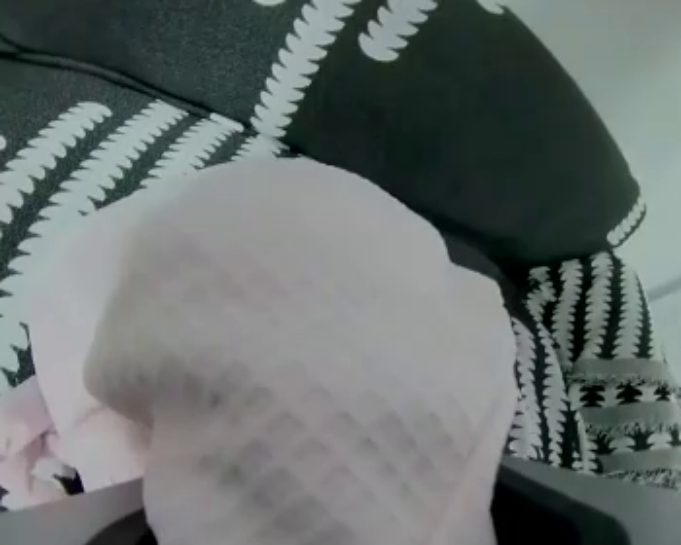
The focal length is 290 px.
(1) Compute the depth of point 355,127 in camera coordinates.
Solution: 36.7 cm
(2) At what distance from the camera does point 621,472 appear?
Solution: 26.5 cm
(3) Does point 448,82 fall at a range of less than 50 cm from the camera?
Solution: Yes
(4) How far does point 390,172 lie from the point of view of this shot?
Solution: 40.6 cm
(5) Depth of point 438,92 from the viewer?
Solution: 33.2 cm
(6) What is the distance between point 613,351 and point 355,127, measured point to point?
Solution: 54.3 cm
(7) Give me the range from the camera to point 399,141.
Solution: 37.6 cm
(8) what depth is point 613,351 at
Solution: 36.9 cm
